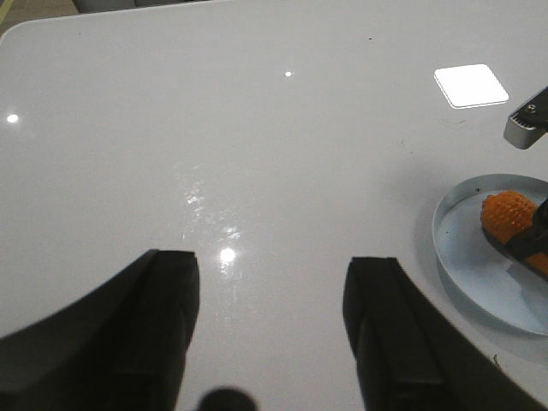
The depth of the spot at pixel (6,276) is 17.5 in.
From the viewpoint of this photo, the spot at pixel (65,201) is 19.8 in away.
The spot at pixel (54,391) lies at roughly 2.5 in from the camera.
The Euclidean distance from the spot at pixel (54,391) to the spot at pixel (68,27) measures 32.0 in.
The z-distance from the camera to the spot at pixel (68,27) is 29.2 in.
